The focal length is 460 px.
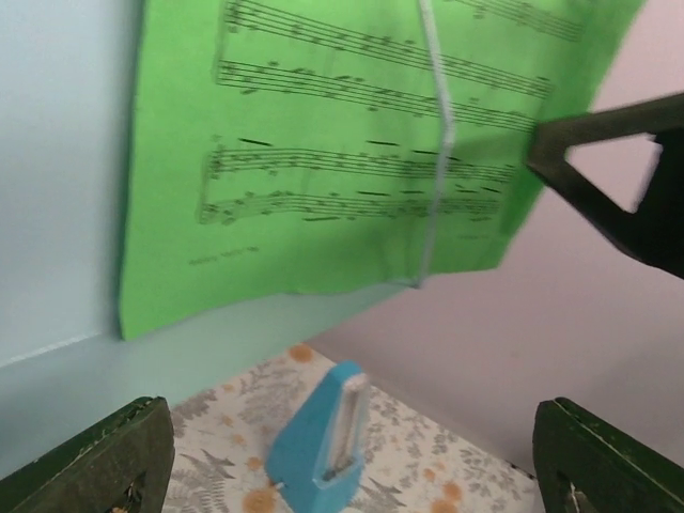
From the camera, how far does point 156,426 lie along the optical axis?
0.288ft

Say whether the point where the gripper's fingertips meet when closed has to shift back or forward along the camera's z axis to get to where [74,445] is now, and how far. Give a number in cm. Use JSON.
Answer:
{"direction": "back", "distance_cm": 2.5}

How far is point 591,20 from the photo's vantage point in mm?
202

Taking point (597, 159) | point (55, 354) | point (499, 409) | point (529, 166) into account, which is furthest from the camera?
point (499, 409)

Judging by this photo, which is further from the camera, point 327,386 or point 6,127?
point 327,386

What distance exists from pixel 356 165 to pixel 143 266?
0.287 ft

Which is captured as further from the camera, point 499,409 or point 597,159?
point 499,409

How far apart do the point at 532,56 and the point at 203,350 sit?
185mm

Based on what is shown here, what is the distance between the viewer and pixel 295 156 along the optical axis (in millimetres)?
169

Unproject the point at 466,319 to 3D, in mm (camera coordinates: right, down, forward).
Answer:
(202, 101, 749)

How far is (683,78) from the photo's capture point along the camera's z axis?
0.513m

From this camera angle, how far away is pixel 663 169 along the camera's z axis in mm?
172

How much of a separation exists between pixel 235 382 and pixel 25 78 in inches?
26.67

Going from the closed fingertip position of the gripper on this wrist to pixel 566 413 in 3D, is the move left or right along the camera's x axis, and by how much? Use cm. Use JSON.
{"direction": "right", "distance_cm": 3.7}

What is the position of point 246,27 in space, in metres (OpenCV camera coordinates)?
(-0.027, -0.066, 0.132)

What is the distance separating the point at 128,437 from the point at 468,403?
0.794 m

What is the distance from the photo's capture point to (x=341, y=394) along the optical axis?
50.8cm

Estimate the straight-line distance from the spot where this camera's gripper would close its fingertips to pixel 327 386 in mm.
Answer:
439

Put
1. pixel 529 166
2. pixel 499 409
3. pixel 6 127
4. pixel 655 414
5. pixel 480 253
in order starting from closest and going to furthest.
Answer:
pixel 6 127 < pixel 529 166 < pixel 480 253 < pixel 655 414 < pixel 499 409

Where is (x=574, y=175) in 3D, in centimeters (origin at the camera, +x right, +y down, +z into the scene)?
(8.1, -2.8, 16.0)

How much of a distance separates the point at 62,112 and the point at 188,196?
4.1cm

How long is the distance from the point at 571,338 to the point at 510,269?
13.4 cm

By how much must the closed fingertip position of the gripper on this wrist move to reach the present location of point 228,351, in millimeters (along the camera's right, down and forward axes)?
(-43, -1, 69)

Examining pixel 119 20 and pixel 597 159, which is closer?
pixel 119 20

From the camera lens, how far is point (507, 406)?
2.506ft

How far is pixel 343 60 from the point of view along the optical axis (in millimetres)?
162

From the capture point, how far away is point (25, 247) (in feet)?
0.385
